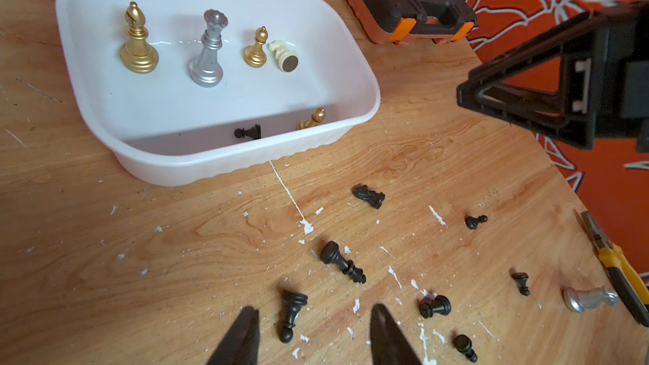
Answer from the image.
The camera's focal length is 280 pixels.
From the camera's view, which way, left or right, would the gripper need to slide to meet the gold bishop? left
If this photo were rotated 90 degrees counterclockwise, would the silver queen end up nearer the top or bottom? bottom
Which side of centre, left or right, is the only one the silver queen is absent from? right
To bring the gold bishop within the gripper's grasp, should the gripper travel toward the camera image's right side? no
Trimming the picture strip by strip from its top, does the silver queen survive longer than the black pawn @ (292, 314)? no
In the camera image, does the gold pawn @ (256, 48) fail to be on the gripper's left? no
